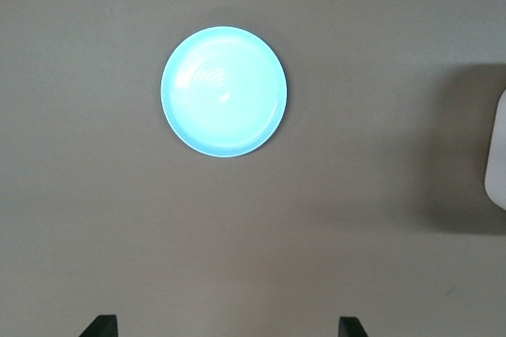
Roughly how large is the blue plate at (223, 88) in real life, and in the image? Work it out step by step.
Physical size ≈ 18.5 cm
Opposite edges: (224, 26), (224, 156)
Size in the image = 156 - 26 = 130 px
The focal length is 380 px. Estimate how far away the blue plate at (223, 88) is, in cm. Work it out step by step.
Depth = focal length · physical size / size in the image = 380 · 18.5 / 130 = 54.1 cm
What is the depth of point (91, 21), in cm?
54.7
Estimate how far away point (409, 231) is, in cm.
59.9
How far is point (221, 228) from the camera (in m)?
0.613
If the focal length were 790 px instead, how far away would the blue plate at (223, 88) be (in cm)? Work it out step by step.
Depth = focal length · physical size / size in the image = 790 · 18.5 / 130 = 112.4 cm
